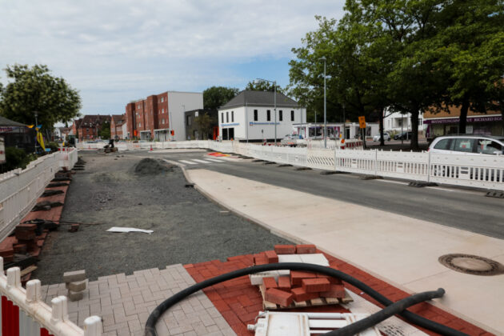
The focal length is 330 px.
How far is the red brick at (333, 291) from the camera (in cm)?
372.7
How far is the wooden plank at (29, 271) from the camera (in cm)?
489.3
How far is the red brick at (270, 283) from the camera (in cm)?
389.6
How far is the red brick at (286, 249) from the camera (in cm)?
454.7
